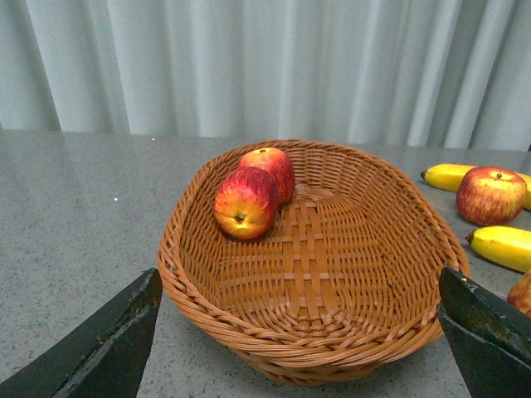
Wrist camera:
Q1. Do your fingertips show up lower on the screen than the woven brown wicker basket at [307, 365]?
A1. No

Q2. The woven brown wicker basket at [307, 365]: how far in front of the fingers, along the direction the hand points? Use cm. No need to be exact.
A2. 3 cm

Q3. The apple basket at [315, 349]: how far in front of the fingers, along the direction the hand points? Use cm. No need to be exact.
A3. 3 cm

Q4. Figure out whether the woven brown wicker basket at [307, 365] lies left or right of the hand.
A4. Right

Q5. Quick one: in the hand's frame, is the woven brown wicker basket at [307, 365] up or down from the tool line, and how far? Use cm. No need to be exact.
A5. 9 cm down

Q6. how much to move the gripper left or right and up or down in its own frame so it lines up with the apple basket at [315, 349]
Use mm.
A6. 18 mm to the right; 84 mm down

